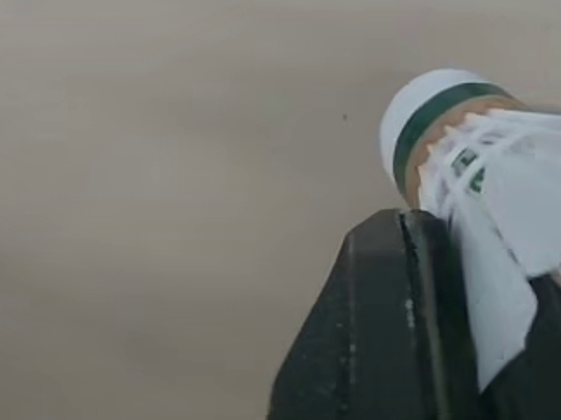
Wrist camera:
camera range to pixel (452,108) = 11.4 cm
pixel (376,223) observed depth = 8.9 cm
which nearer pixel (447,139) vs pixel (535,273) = pixel (535,273)
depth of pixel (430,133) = 11.2 cm
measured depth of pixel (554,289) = 6.9 cm
